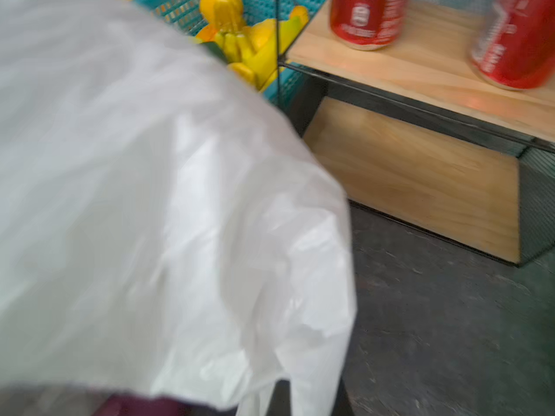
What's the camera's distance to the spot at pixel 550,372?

26.3 cm

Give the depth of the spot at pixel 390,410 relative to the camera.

26.0 cm

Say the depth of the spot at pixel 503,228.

32.0 cm

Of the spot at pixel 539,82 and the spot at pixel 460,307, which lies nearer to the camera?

the spot at pixel 539,82

